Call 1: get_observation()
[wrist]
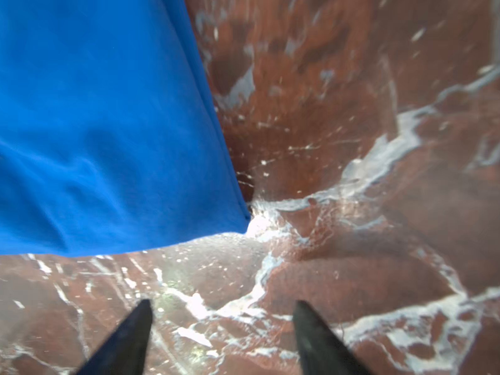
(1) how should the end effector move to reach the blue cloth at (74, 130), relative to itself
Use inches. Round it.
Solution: 2 in left, 3 in up and 1 in forward, gripper frame.
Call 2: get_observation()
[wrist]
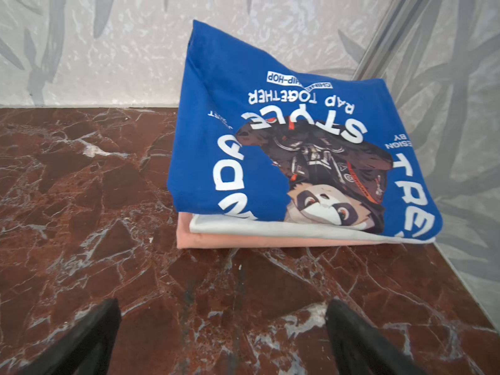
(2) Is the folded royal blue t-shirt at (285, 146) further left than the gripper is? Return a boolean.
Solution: False
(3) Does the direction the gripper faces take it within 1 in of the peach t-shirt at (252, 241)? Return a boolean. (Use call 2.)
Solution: False
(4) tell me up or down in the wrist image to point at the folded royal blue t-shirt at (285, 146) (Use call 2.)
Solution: The answer is up.
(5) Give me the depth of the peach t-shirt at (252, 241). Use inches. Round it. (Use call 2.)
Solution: Roughly 9 in from the viewpoint.
